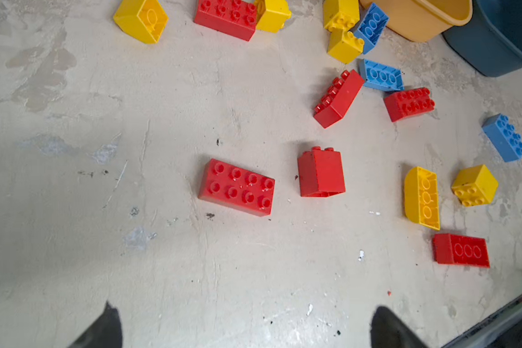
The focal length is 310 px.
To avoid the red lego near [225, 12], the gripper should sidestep right.
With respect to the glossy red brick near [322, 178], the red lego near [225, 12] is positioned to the left in the frame.
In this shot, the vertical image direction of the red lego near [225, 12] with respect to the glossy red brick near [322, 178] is up.
